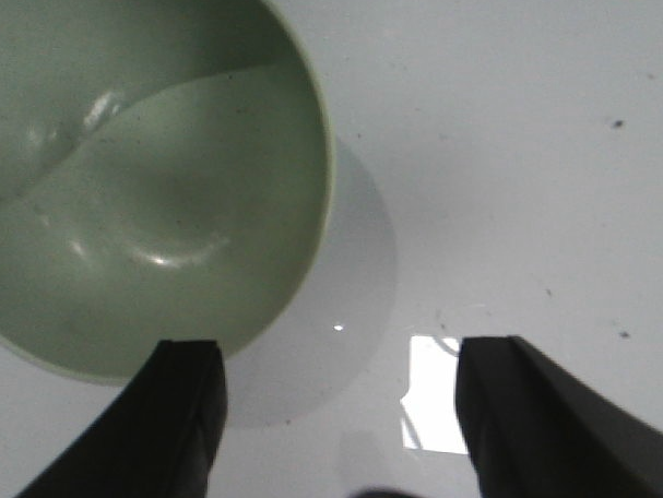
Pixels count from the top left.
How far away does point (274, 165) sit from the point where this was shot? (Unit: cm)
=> Around 21.0 centimeters
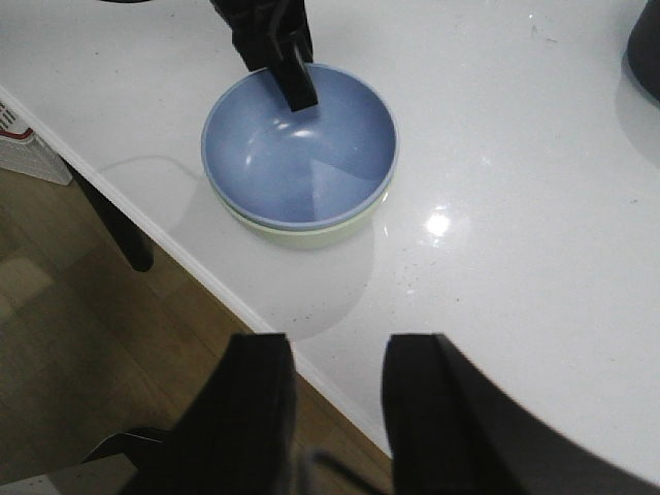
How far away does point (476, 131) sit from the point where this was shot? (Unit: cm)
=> Around 44.2 centimeters
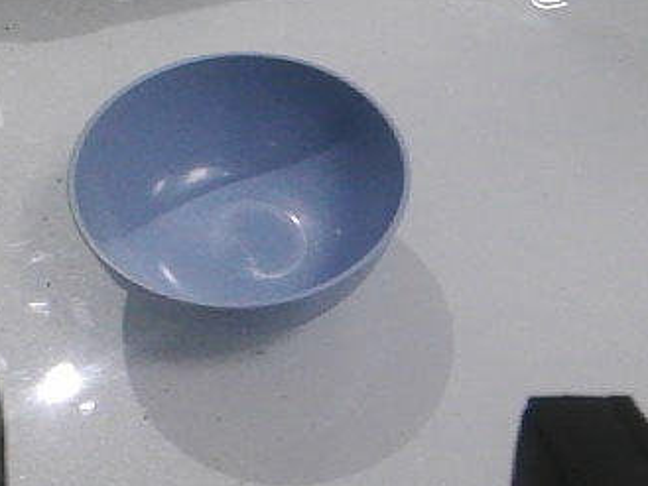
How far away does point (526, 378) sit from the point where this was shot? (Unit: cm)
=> Around 38.6 centimeters
